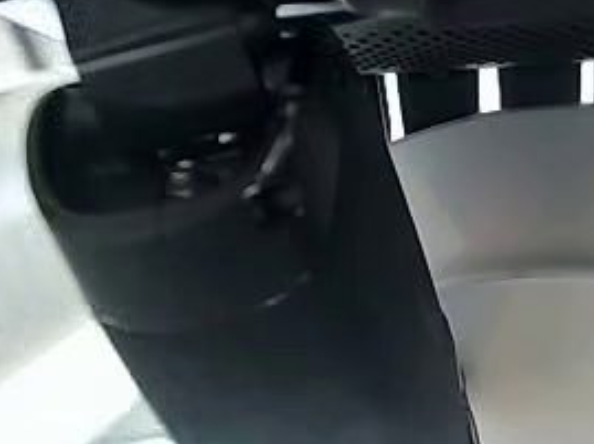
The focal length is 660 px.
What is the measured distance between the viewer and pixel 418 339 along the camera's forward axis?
2.70 inches

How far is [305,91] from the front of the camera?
0.060 metres

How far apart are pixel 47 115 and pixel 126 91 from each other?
0.034ft

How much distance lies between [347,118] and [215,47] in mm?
13

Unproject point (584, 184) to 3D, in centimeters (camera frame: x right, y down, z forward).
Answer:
(4.2, -0.6, 9.1)

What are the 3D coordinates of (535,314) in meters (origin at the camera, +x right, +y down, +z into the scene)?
(0.034, 0.013, 0.091)

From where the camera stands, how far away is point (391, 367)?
2.64 inches

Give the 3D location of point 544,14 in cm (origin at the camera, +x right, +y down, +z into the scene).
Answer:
(2.3, -2.0, 6.0)

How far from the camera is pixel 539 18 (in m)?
0.061

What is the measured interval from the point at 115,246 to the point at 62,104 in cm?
1.5

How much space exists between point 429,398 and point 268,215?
0.030 m

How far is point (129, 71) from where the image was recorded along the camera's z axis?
0.060 meters

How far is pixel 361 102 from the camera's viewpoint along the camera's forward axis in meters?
0.065

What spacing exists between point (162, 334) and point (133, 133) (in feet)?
0.059

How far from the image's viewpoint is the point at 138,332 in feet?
0.214

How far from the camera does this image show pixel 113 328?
66 millimetres

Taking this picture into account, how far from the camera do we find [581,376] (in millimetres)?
94

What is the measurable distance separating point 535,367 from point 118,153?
67mm
